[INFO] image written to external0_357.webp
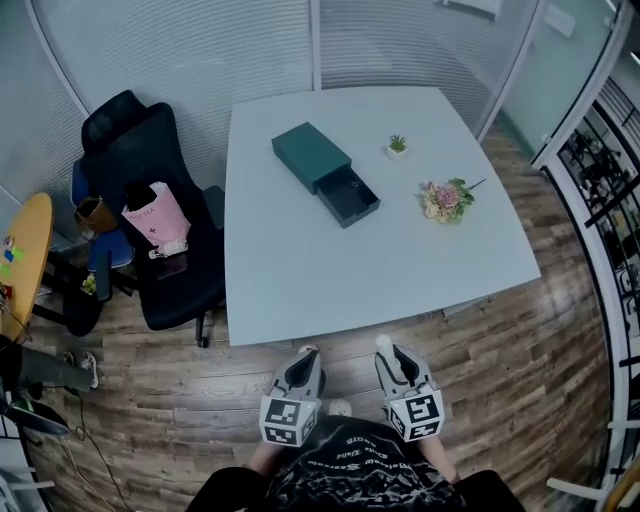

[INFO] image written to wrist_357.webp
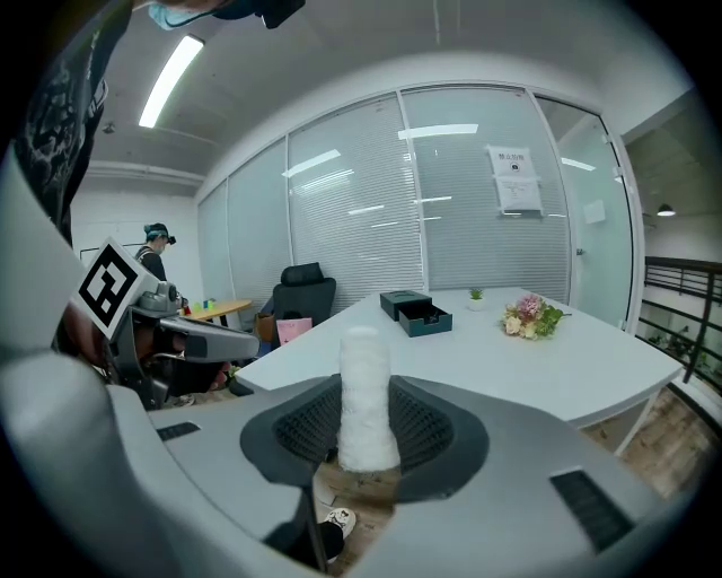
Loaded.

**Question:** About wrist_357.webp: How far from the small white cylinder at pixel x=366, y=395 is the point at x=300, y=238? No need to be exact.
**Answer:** 1.57 metres

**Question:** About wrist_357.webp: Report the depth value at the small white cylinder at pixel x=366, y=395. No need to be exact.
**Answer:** The depth is 0.10 metres.

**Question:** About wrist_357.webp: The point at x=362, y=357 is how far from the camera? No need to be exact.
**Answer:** It's 0.11 metres away.

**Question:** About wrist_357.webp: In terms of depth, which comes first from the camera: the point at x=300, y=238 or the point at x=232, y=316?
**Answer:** The point at x=300, y=238 is nearer the lens.

